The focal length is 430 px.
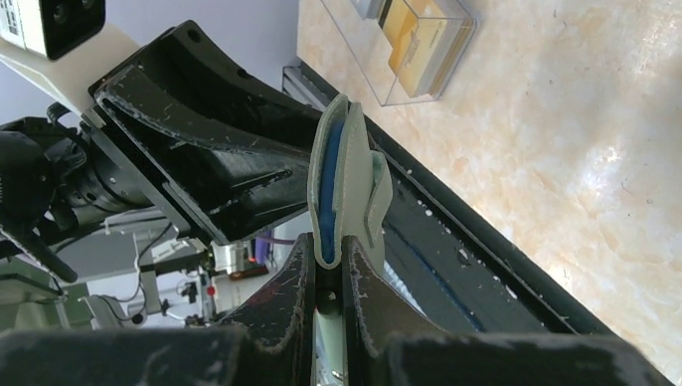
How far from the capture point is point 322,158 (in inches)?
5.21

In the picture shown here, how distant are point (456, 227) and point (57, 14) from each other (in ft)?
1.18

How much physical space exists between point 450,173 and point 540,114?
0.12 meters

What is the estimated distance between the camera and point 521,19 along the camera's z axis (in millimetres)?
316

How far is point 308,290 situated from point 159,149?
0.452 feet

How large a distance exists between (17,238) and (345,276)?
0.619 ft

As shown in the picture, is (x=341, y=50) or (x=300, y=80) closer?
(x=341, y=50)

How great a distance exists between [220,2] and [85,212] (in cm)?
58.5

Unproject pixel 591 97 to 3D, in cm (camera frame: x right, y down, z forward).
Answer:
(16.4, -6.2, 27.6)

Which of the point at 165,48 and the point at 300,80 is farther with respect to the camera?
the point at 300,80

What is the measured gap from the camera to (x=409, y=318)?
0.259 ft

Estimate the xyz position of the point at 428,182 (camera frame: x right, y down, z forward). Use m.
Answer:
(0.095, -0.011, 0.463)

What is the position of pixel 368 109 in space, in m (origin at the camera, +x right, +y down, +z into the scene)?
(0.036, -0.109, 0.560)

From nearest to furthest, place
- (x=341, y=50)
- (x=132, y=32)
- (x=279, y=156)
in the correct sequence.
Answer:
(x=279, y=156) < (x=341, y=50) < (x=132, y=32)

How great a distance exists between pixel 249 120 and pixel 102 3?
0.09 m

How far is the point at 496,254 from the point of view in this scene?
0.38m

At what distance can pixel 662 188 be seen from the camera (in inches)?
9.65

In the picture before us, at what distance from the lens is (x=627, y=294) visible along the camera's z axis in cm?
27.5

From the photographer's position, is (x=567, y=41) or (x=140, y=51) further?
(x=567, y=41)

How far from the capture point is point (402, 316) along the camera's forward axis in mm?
80

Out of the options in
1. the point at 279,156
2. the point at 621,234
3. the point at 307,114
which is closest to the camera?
the point at 279,156

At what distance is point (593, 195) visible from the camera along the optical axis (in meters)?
0.29

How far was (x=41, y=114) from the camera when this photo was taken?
2.338 feet
